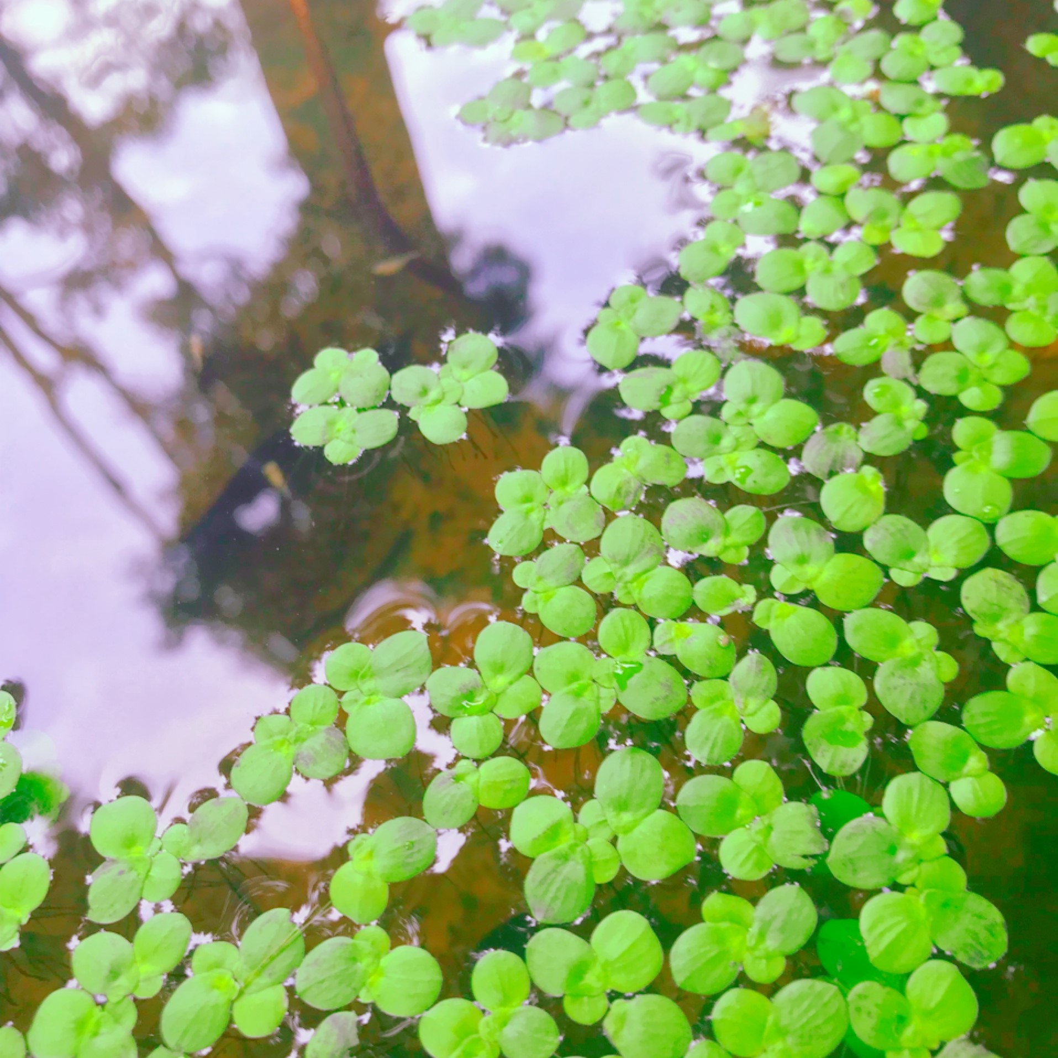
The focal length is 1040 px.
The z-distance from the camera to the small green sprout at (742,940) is 7 cm.
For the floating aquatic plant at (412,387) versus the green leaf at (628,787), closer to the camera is the green leaf.
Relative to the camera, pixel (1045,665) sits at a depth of 8 cm.
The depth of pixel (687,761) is 8 cm.
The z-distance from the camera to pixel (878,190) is 10 cm.
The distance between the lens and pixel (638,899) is 7 cm.
